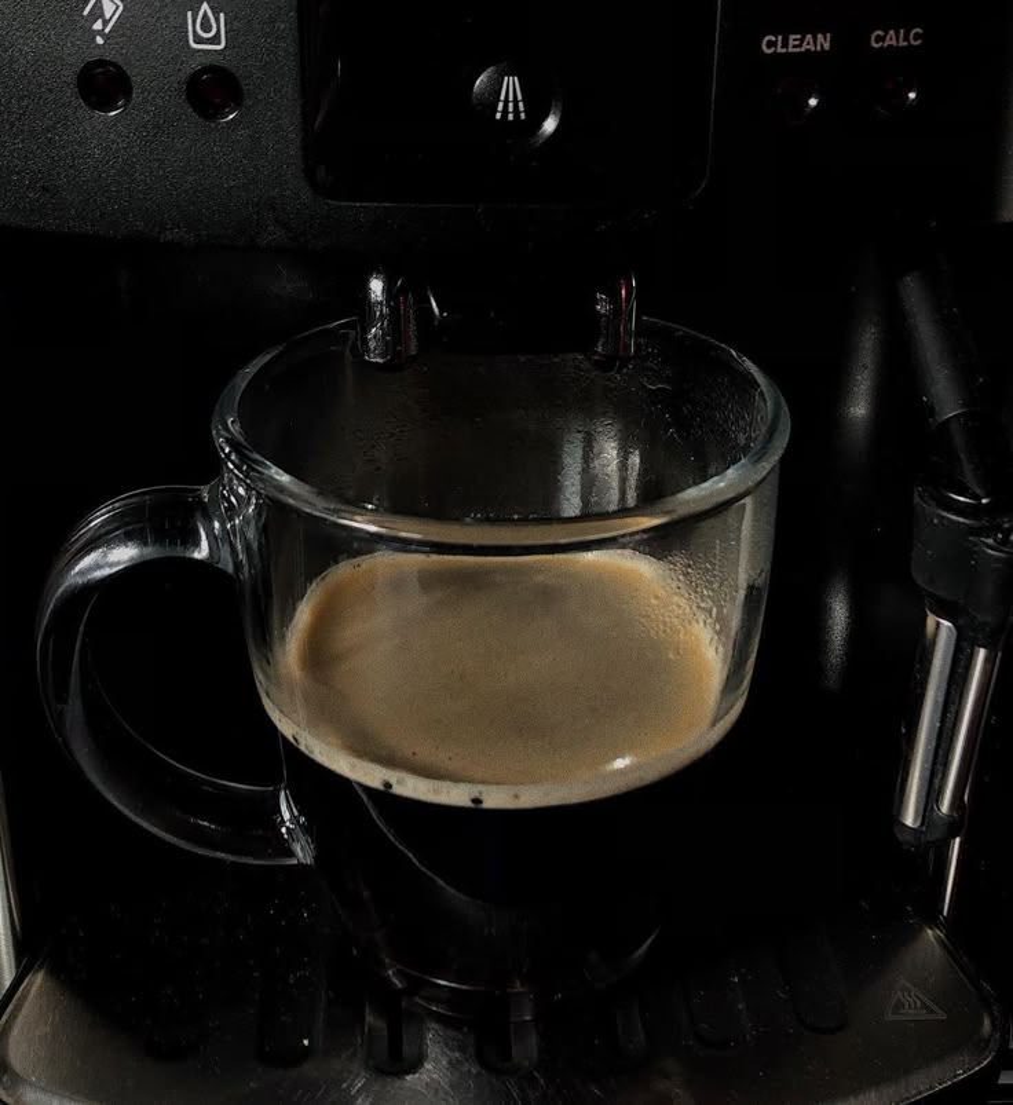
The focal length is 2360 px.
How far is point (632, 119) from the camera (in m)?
0.328
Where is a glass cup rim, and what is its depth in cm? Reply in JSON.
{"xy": [501, 529], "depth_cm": 32.3}
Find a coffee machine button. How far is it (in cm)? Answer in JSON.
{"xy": [516, 105], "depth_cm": 32.3}
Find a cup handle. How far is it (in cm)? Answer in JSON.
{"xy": [102, 730], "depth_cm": 37.7}
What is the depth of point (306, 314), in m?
0.369
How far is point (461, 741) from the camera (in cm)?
35.2
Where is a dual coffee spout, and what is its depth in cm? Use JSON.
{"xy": [425, 318], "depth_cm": 35.0}
